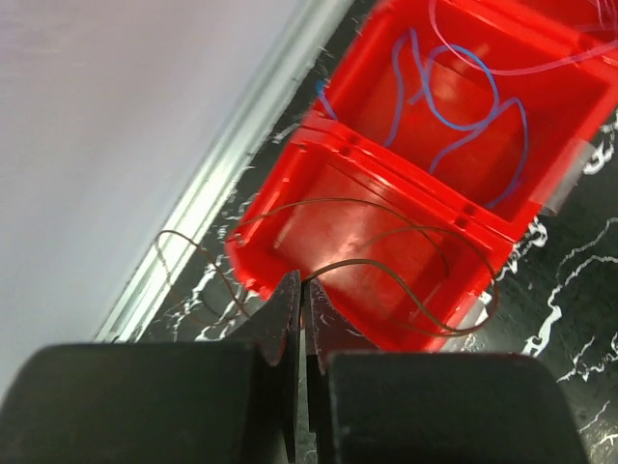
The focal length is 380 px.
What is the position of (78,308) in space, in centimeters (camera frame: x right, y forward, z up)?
(-23.3, 37.5, -7.4)

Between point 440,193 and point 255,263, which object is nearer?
point 440,193

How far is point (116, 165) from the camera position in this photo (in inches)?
12.09

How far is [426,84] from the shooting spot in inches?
12.49

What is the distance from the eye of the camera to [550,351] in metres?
0.293

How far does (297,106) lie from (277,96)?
0.123ft

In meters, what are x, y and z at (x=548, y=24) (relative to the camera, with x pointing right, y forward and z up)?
(0.147, 0.229, 0.130)

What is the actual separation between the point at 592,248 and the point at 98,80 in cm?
38.2

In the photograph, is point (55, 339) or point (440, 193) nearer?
point (440, 193)

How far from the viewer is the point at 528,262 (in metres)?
0.299

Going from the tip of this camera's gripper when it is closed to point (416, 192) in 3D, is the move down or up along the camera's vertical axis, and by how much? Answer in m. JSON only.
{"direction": "up", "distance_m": 0.047}

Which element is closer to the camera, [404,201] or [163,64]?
[404,201]

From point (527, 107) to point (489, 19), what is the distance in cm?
8.1

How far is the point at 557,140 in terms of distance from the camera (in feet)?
0.803

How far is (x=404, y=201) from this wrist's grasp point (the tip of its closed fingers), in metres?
0.133

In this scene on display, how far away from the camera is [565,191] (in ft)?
0.727

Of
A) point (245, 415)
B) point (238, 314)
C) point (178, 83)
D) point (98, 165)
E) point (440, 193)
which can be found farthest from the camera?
point (238, 314)

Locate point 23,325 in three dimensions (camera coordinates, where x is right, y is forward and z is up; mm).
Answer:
(-251, 326, -79)

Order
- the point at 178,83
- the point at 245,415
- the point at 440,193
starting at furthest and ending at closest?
the point at 178,83
the point at 440,193
the point at 245,415

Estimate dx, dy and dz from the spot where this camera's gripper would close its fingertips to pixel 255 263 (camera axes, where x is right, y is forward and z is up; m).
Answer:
(-0.041, 0.143, -0.002)

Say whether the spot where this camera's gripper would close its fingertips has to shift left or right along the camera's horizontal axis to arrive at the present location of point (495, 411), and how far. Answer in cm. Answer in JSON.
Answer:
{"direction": "right", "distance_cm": 1.7}

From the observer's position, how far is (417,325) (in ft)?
0.945

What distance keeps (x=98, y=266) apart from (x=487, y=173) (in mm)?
363

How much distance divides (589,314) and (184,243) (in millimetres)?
352

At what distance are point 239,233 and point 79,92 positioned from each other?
0.147 m

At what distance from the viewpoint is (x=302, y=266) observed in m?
0.335

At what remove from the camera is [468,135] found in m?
0.309
